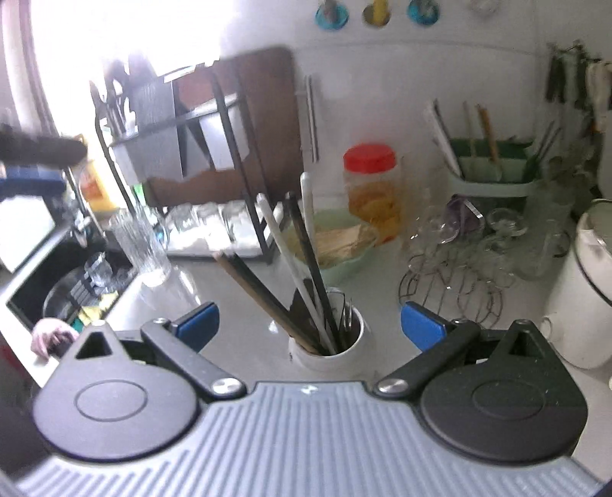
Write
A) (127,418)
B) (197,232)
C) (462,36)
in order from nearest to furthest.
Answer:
(127,418)
(462,36)
(197,232)

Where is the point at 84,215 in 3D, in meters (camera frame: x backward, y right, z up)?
(-0.701, -0.731, 0.066)

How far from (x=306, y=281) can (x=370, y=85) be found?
0.39m

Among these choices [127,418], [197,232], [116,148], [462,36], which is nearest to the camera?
[127,418]

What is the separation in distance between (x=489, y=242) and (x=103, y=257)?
894mm

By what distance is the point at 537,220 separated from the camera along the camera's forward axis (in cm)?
31.5

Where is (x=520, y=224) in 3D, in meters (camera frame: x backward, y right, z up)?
(-0.306, 0.286, 0.016)

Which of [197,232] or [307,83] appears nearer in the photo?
[307,83]

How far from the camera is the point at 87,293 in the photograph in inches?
24.34

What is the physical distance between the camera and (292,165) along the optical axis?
20.28 inches

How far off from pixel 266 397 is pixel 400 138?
52.5 centimetres

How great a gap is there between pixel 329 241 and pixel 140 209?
376 millimetres

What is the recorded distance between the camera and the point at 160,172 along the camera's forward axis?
47.9cm

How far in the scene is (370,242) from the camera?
0.44 m

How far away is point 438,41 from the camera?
1.199 ft

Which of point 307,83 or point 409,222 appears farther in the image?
point 409,222

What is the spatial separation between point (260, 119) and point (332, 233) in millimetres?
249

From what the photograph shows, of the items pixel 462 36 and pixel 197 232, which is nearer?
pixel 462 36

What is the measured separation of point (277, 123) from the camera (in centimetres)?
48.8

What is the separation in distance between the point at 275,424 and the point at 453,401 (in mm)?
36

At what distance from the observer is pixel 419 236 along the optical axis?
0.38 metres

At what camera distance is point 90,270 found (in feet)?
1.97

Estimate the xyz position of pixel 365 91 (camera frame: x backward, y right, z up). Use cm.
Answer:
(-45.9, 10.1, 26.2)
